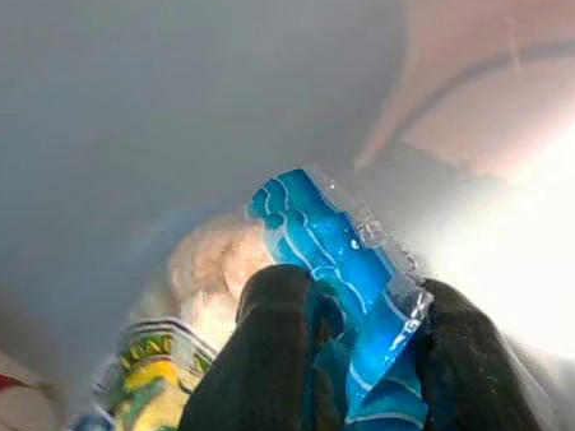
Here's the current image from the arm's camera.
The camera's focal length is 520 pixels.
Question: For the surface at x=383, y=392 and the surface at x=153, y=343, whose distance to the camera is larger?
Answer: That's the surface at x=153, y=343.

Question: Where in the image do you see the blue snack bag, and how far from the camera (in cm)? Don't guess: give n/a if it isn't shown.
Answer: x=346, y=288, 8 cm

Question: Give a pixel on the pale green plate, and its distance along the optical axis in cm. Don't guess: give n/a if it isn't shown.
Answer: n/a

